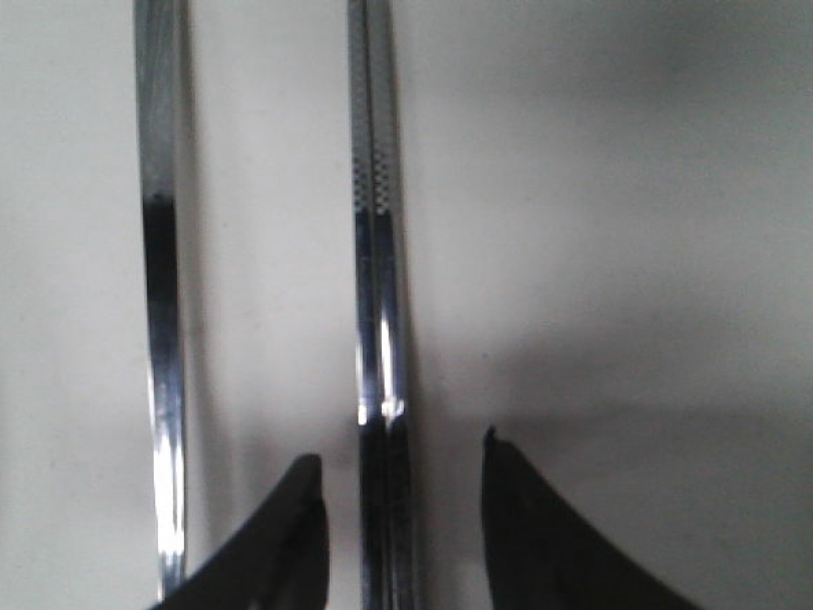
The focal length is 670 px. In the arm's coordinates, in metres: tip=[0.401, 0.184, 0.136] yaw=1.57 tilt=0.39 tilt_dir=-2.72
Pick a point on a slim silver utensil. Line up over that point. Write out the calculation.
Slim silver utensil: pixel (386, 488)
Where the gripper would land: (424, 474)
Offset right in the image ≈ -0.007 m
Offset up in the image ≈ -0.002 m
Image right, in the arm's axes = (cos(yaw), sin(yaw)) = (cos(1.57), sin(1.57)) = (0.001, 1.000)
Image up, in the arm's axes = (-sin(yaw), cos(yaw)) = (-1.000, 0.001)
Move = offset right · image right + offset up · image up = -0.007 · (0.001, 1.000) + (-0.002) · (-1.000, 0.001) = (0.002, -0.007) m
Target = tip + move = (0.401, 0.184) + (0.002, -0.007) = (0.403, 0.177) m
Length of the move = √(0.002² + (-0.007)²) = 0.007 m
Lined up before moving (within 0.02 m)? 0.007 < 0.02, so yes
